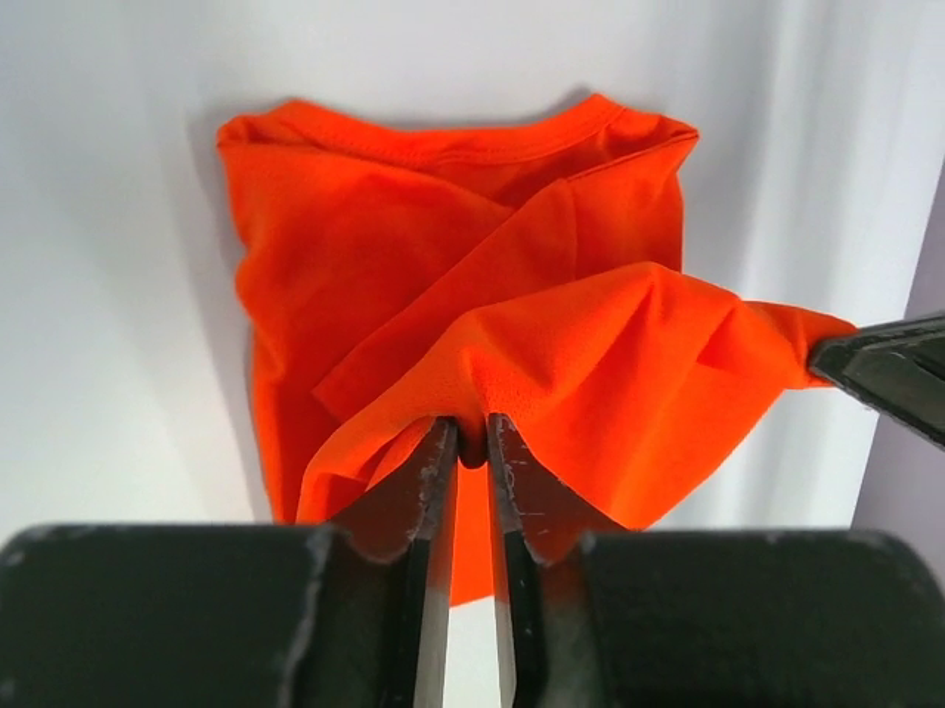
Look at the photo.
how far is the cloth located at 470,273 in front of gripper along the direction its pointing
7.9 cm
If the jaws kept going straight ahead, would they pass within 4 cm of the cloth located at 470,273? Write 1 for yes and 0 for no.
1
